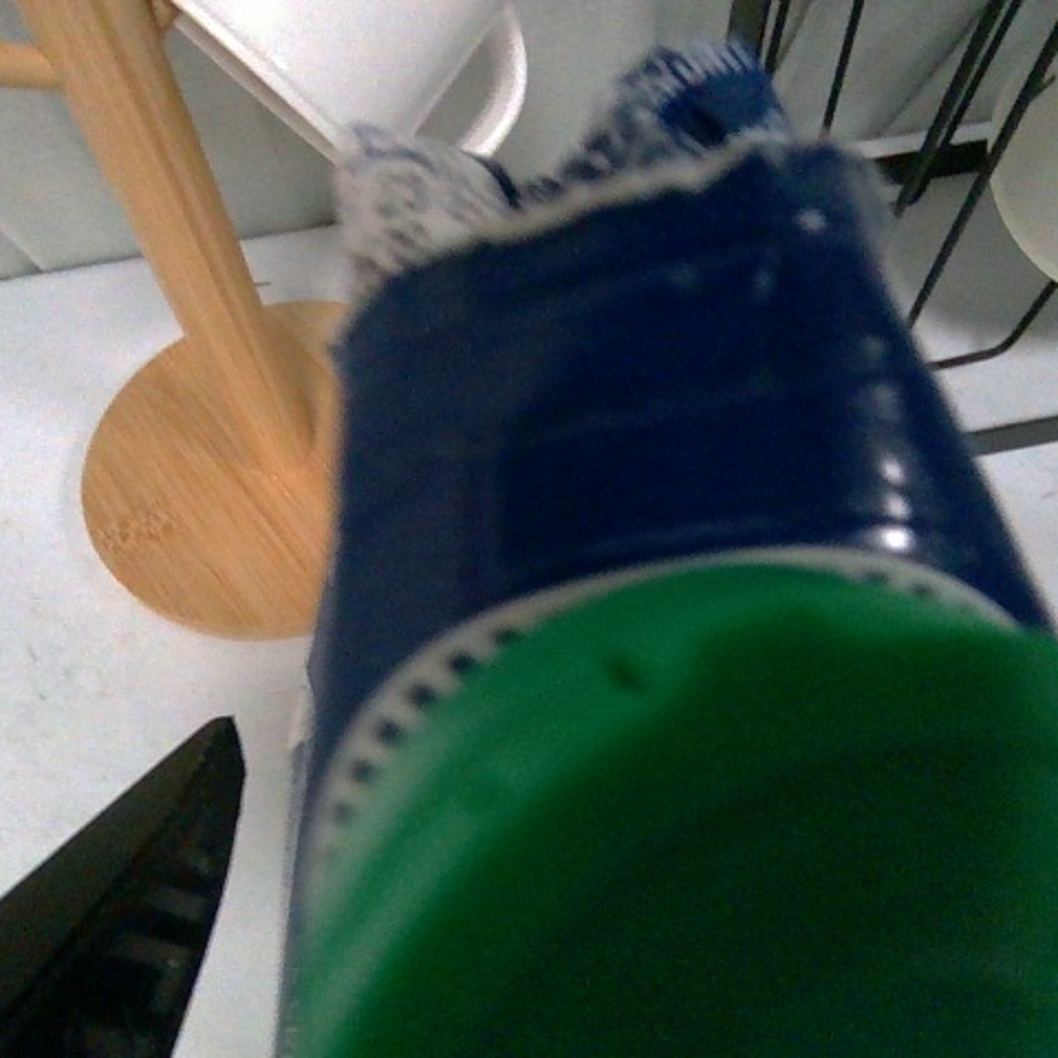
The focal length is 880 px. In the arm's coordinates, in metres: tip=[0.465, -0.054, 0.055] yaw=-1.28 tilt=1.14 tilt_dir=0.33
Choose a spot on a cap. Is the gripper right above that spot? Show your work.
Cap: pixel (739, 838)
Spot straight below the gripper: (551, 727)
Gap right in the image ≈ 0.016 m
Gap up in the image ≈ -0.017 m
Image right, in the arm's axes = (cos(yaw), sin(yaw)) = (cos(-1.28), sin(-1.28)) = (0.287, -0.958)
Image up, in the arm's axes = (-sin(yaw), cos(yaw)) = (0.958, 0.287)
Move = gap right * image right + gap up * image up = 0.016 * (0.287, -0.958) + (-0.017) * (0.958, 0.287) = (-0.012, -0.020) m
Target = tip + move = (0.465, -0.054) + (-0.012, -0.020) = (0.453, -0.074) m
Length of the move = sqrt((-0.012)^2 + (-0.020)^2) = 0.023 m
Lined up (within 0.02 m)? 0.023 >= 0.02, so no
